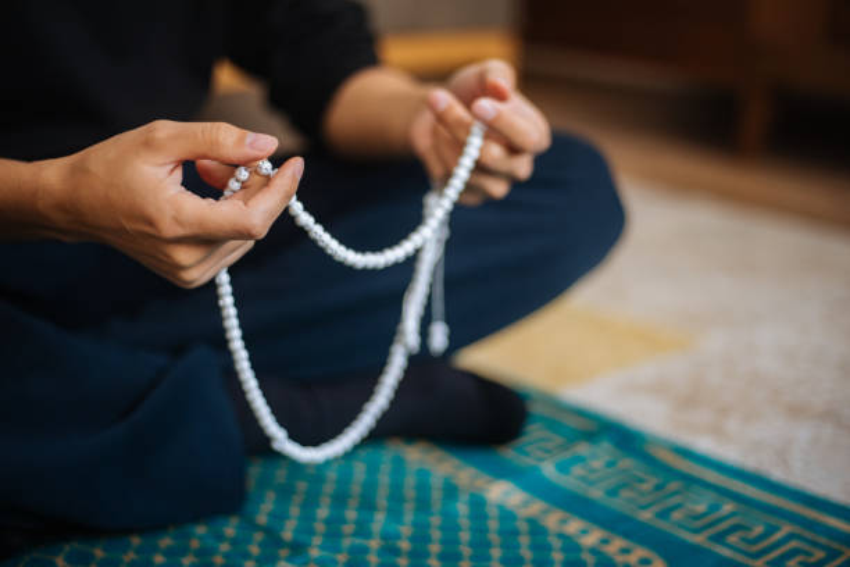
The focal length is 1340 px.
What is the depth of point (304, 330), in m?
0.95
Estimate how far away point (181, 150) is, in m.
0.69
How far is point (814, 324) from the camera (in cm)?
122.6
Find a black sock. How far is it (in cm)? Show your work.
Position in the image: (409, 412)
Opposite edges: (236, 409), (525, 409)
Apparent size = 525 - 236 = 289 px
Physical size ≈ 20.7 cm
Distance from the camera = focal length * physical size / apparent size = 1340 * 20.7 / 289 = 96.0 cm
